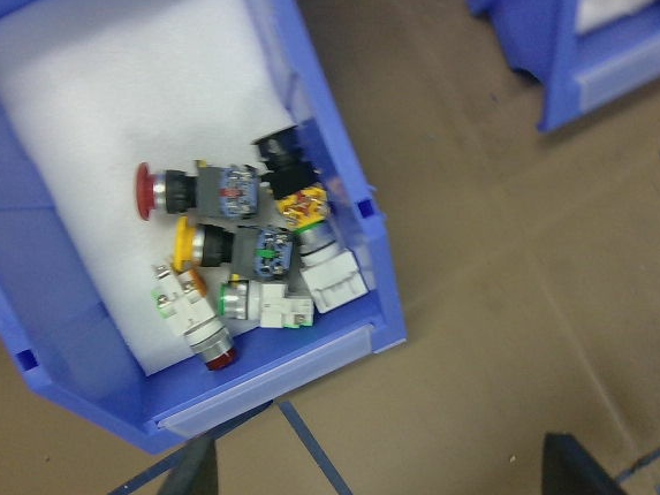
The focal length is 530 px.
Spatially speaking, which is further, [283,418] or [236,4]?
[283,418]

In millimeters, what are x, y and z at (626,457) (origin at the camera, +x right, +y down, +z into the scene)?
(265, 188, 468)

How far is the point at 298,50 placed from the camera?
0.890 ft

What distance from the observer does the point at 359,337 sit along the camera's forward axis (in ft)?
1.175

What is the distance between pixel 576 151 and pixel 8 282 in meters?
0.411

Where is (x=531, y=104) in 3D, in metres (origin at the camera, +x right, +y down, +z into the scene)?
(0.161, -0.115, 0.424)

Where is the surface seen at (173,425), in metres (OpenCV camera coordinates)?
(-0.101, 0.115, 0.345)

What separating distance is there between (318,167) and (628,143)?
0.273 metres

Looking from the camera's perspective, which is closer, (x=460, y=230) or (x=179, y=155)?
(x=179, y=155)

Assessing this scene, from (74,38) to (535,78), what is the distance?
0.341 m

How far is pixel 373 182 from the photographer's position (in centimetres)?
41.9

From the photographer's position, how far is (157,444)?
351mm

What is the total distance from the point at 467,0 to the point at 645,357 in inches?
13.28

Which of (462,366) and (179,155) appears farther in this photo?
(462,366)

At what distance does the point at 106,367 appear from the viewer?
0.345 m

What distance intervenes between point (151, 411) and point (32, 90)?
0.231 m

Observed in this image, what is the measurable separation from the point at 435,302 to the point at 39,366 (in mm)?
285

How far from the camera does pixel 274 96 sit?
382 millimetres

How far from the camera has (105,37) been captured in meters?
0.368

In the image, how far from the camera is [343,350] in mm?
359

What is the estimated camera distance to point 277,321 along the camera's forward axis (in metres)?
0.358
